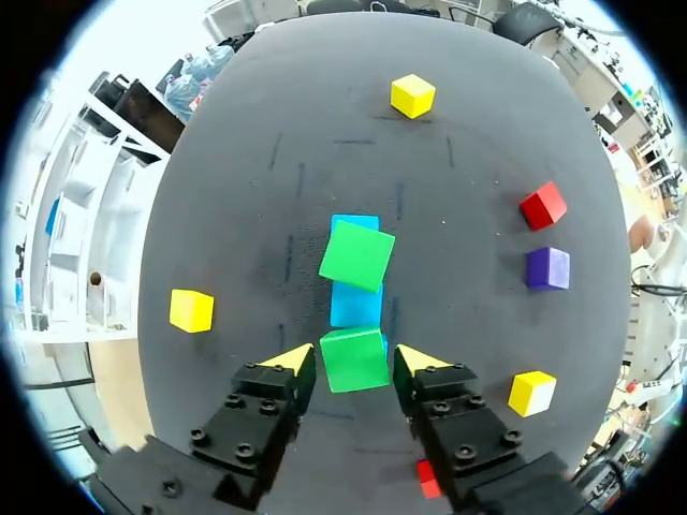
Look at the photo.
1. For a two-finger grasp, how wide is the green cube at x=359, y=251 (millimeters)?
30 mm
2. At what distance from the camera does the small yellow cube at x=189, y=306 appear (millimeters)?
144 mm
3. What depth does the camera see the green cube at x=359, y=251 at (millimeters)?
108 mm
